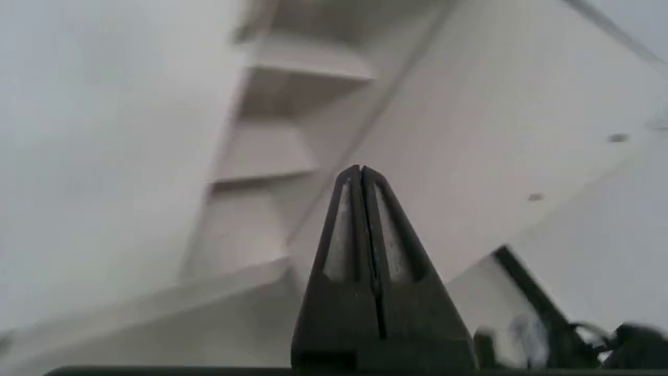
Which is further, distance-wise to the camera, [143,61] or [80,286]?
[80,286]

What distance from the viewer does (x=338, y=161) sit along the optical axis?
663 mm

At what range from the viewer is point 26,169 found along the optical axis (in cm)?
30.3

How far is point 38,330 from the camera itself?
0.459 meters

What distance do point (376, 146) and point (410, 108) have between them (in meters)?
0.093

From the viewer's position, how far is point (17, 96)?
26.1 cm

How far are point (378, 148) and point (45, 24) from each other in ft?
1.502

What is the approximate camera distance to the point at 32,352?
48.7 centimetres

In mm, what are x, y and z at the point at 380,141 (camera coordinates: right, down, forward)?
(88, -88, 585)

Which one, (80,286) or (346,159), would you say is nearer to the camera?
(80,286)

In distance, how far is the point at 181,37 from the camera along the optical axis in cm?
29.8

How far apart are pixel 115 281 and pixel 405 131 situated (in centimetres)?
49.3

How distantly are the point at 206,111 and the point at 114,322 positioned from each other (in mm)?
418

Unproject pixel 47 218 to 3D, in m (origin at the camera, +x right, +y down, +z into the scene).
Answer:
(-0.296, 0.028, 0.349)

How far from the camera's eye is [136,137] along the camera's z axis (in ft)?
1.115

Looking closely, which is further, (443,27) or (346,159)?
(346,159)

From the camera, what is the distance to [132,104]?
315 mm
